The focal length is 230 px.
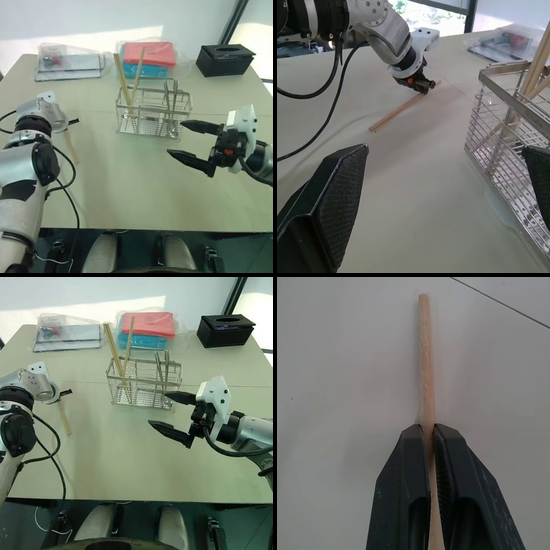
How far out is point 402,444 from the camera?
7.6cm

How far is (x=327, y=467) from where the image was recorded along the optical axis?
106 mm

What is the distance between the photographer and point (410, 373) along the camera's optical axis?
0.357 feet

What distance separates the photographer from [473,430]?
106mm

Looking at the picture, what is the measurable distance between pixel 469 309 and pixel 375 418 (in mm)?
74

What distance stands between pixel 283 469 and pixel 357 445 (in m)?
0.038

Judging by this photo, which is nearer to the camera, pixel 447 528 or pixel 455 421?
pixel 447 528

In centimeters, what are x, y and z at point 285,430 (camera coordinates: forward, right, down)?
(10.8, -6.3, 0.8)

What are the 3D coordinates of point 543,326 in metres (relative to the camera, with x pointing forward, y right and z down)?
(0.122, 0.069, -0.047)

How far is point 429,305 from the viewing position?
0.115 m

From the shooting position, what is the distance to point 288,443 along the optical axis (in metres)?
0.108

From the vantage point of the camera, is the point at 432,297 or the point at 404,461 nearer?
the point at 404,461

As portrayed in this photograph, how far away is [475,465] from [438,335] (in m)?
0.070

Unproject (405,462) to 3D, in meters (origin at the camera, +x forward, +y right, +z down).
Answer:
(0.070, -0.002, 0.015)

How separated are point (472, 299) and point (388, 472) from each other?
10.1 centimetres

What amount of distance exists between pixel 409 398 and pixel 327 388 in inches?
1.60

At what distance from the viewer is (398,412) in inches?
4.17

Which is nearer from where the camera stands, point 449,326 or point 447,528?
point 447,528

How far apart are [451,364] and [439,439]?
0.147ft

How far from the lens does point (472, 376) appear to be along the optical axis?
110 millimetres

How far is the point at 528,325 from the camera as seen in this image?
121mm
